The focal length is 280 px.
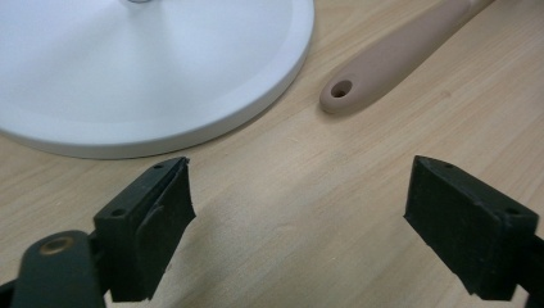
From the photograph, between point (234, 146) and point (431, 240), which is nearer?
point (431, 240)

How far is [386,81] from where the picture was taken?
0.521 feet

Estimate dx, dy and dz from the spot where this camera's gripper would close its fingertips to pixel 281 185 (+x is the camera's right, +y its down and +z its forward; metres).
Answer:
(-0.005, 0.007, 0.018)

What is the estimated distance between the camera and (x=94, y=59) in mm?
144

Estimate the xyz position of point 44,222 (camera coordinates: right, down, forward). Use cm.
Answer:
(-9.5, 2.9, 11.5)

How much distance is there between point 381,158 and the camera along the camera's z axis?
0.143 meters

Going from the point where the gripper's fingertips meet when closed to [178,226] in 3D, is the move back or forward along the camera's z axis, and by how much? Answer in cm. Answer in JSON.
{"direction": "back", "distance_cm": 2.7}

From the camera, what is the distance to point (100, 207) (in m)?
0.120

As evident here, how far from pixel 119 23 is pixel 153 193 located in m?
0.131

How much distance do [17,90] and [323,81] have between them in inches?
6.09

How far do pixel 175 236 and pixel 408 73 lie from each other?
16.1 centimetres

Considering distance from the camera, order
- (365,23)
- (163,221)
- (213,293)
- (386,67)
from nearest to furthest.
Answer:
(163,221) → (213,293) → (386,67) → (365,23)

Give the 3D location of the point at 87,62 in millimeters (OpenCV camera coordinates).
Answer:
(-95, -48, 143)

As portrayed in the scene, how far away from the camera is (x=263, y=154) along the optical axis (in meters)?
0.138

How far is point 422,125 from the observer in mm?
155

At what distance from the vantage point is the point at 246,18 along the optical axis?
0.167m

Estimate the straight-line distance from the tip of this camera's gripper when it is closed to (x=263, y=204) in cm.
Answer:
2.4

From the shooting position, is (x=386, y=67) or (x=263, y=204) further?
(x=386, y=67)

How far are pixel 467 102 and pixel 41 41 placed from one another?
24.1 cm

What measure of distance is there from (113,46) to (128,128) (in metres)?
0.055

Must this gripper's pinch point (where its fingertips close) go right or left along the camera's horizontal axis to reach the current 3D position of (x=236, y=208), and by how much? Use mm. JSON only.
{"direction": "left", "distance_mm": 25}

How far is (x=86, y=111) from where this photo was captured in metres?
0.129

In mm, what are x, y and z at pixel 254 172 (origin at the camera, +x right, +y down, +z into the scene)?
(-8, 9, 134)

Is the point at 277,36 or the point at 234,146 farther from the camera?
the point at 277,36

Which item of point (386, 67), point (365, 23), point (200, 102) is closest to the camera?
point (200, 102)

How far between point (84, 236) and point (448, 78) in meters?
0.199

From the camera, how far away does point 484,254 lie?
0.210 ft
